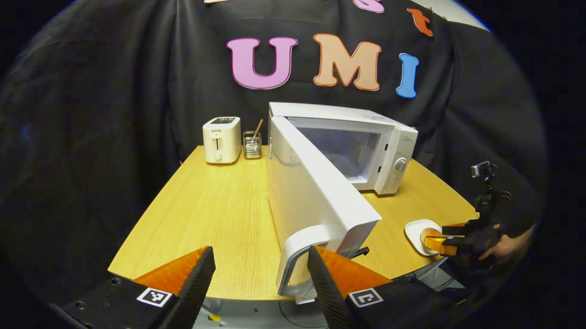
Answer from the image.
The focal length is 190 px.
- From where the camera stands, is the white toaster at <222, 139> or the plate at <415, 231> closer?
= plate
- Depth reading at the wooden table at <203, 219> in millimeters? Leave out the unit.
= 376
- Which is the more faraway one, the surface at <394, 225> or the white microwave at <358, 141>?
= white microwave at <358, 141>
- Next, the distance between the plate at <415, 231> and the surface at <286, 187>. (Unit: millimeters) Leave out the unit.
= 377
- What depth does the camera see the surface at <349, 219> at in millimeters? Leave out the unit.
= 122
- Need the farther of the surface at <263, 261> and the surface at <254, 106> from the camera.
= surface at <254, 106>
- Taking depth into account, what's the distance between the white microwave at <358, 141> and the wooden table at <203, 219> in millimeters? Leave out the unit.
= 504
